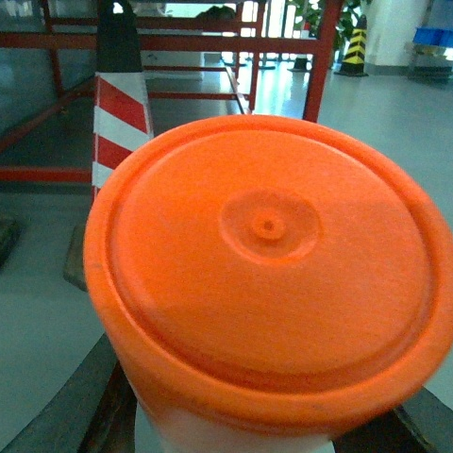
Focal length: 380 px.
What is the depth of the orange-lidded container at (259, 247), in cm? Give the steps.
True span ~ 6.0 cm
Endpoints: (194, 121), (352, 427)
Span in pixels = sqrt((352 - 194)**2 + (427 - 121)**2) = 344 px
Depth = focal length * true span / span in pixels = 380 * 6.0 / 344 = 6.6 cm
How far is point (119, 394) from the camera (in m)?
0.07
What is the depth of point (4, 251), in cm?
106.5
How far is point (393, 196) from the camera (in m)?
0.06
